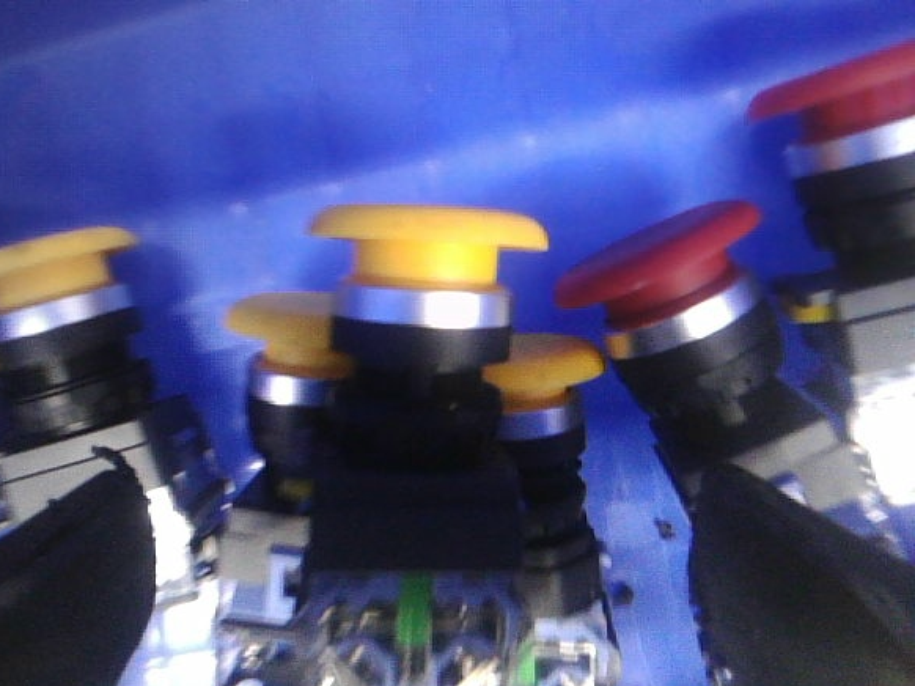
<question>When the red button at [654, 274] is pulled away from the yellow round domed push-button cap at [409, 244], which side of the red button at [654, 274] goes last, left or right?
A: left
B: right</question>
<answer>A</answer>
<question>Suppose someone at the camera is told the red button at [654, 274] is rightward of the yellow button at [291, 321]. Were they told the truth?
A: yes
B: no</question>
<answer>A</answer>
